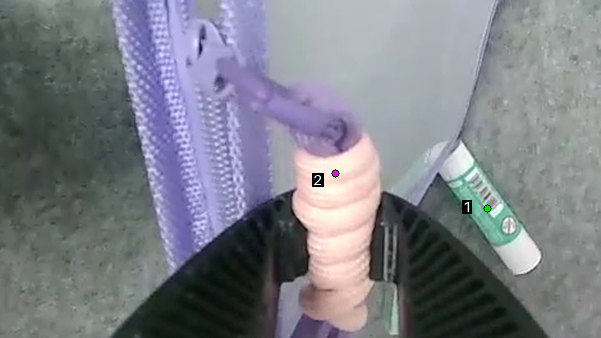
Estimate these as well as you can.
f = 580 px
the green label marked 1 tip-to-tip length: 4.6cm
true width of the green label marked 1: 1.9cm
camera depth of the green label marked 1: 31.8cm
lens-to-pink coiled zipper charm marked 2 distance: 11.6cm
